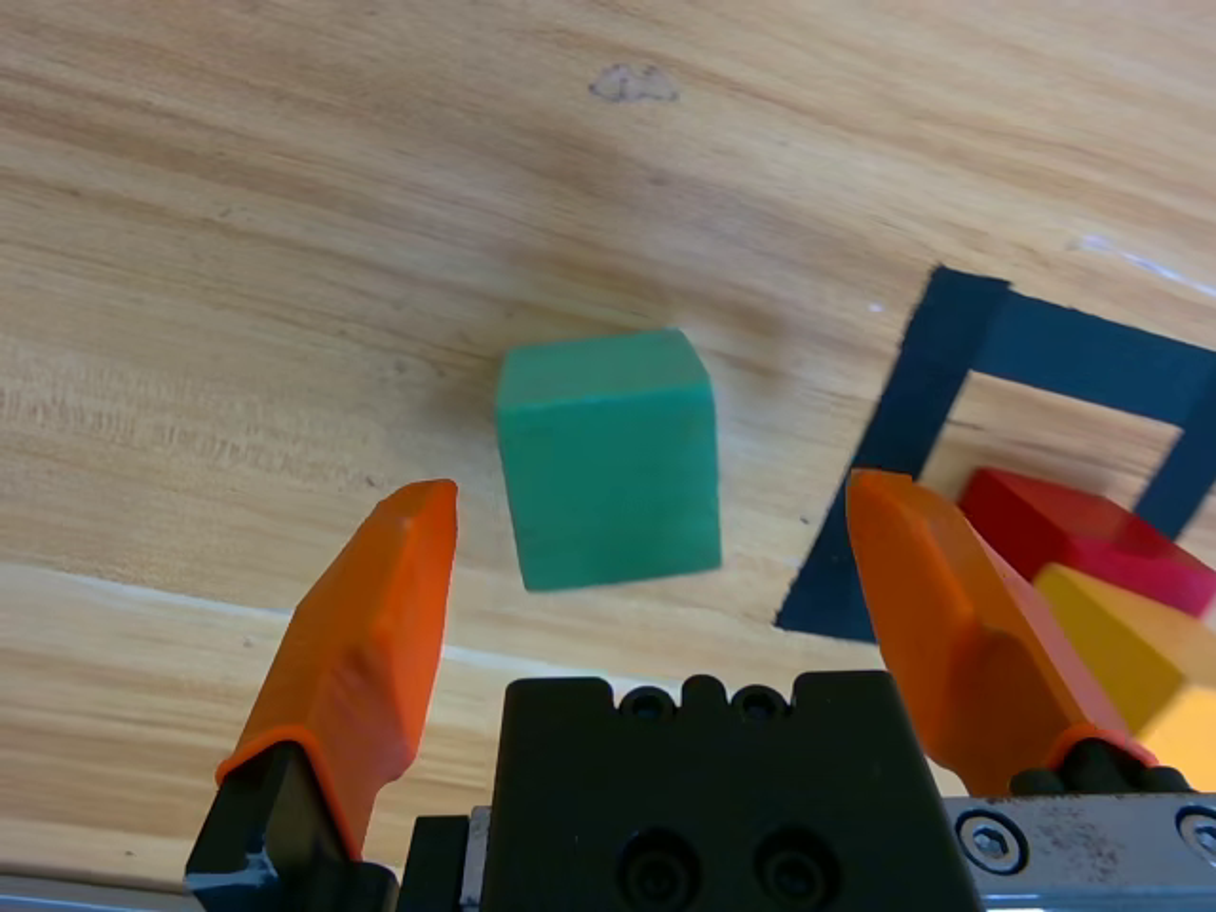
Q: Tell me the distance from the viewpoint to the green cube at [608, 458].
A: Roughly 13.9 cm.
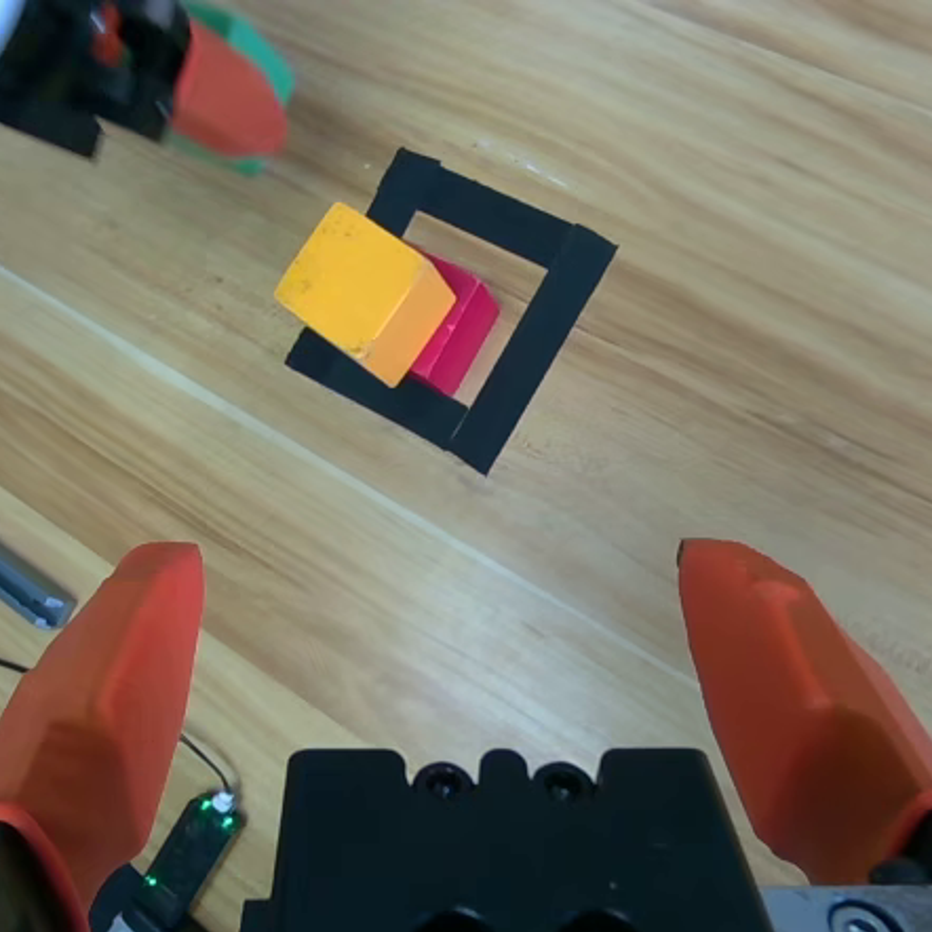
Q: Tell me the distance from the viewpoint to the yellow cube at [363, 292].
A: Roughly 26.1 cm.
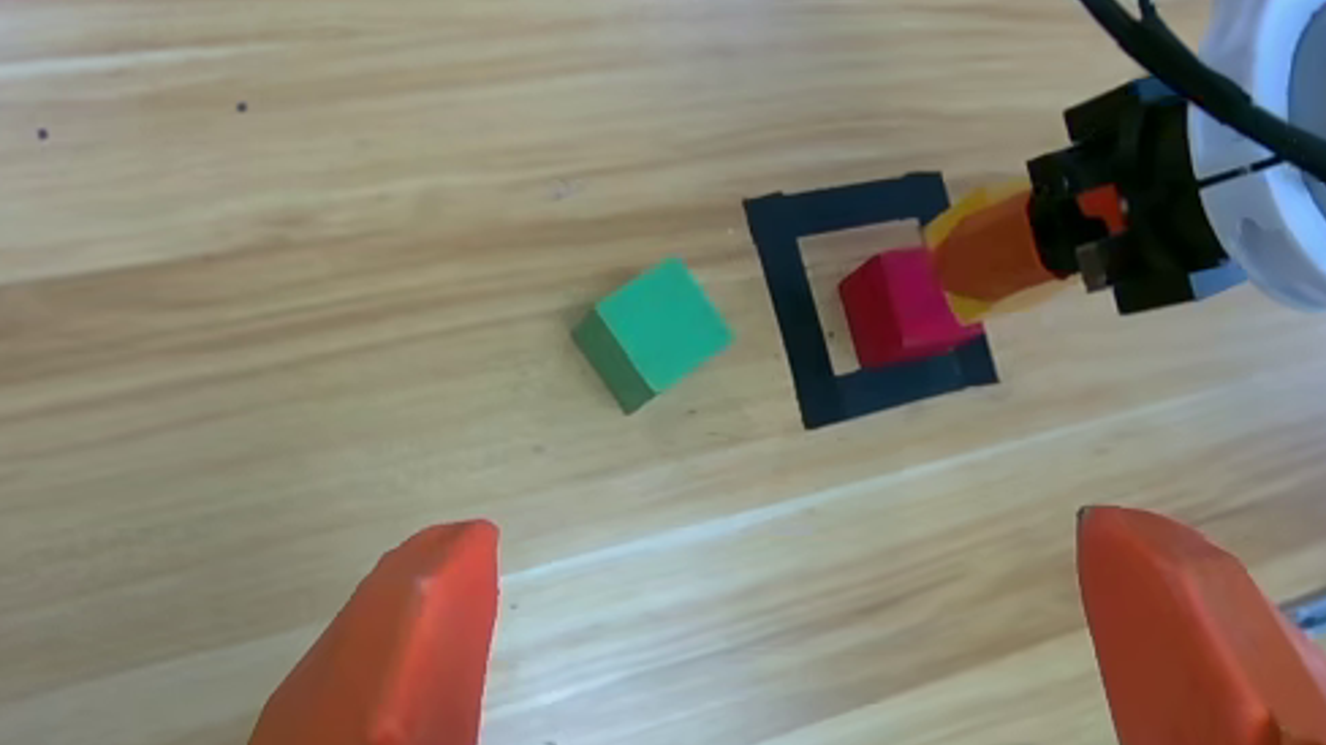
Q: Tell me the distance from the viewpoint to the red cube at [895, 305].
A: Roughly 43.2 cm.
